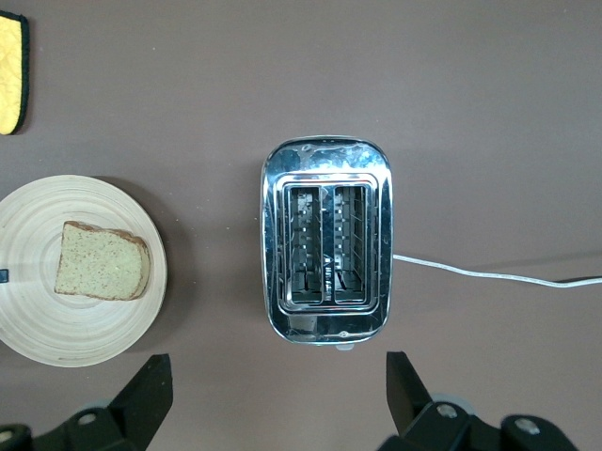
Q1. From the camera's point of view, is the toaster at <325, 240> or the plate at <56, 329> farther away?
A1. Depth comparison of the plate at <56, 329> and the toaster at <325, 240>: the farther is the plate.

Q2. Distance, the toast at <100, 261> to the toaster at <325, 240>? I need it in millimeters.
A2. The 3D distance between the toast at <100, 261> and the toaster at <325, 240> comes to 387 mm.

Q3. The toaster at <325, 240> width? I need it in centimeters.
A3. The toaster at <325, 240> is approximately 15.5 cm in width.

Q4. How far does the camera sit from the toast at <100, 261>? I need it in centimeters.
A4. The estimated depth of the toast at <100, 261> from the camera is 58.1 cm.

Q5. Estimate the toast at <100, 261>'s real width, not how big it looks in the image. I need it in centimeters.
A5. The physical width of the toast at <100, 261> comes out to 14.2 cm.

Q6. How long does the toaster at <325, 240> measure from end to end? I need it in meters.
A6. Judging from the image, the toaster at <325, 240> is about 0.247 m long.

